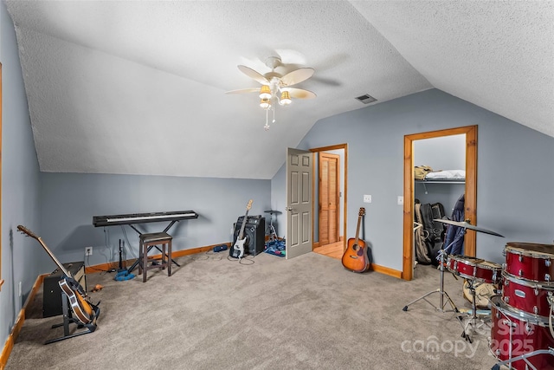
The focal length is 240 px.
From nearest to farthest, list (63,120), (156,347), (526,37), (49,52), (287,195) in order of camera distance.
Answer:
1. (526,37)
2. (156,347)
3. (49,52)
4. (63,120)
5. (287,195)

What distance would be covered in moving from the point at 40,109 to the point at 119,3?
1.87m

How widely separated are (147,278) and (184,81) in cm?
265

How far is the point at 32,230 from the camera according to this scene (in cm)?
277

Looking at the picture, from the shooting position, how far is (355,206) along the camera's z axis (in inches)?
159

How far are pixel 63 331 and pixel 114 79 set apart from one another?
8.35ft

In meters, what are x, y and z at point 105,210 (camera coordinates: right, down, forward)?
(-2.61, 0.39, 3.69)

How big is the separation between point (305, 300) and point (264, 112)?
2.83 meters

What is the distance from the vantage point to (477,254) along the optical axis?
2846 millimetres

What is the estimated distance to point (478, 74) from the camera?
5.88ft

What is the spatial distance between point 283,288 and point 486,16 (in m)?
2.98

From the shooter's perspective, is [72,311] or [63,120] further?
[63,120]

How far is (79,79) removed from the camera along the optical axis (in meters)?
2.60

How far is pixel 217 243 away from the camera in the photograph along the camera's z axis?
4891 millimetres

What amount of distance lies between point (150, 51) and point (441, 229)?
4.86m

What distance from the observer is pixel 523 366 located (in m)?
1.58

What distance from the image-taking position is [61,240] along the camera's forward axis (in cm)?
338

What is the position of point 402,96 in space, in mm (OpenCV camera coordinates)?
(1804, -1265, 3484)

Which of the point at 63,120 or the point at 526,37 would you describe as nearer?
the point at 526,37

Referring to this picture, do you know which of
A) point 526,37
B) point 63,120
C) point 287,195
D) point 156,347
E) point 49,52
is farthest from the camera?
point 287,195

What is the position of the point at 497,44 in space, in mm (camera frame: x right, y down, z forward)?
(1146, -730, 1266)

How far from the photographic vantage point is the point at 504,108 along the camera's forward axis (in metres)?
2.33

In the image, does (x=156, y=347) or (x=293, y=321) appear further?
(x=293, y=321)
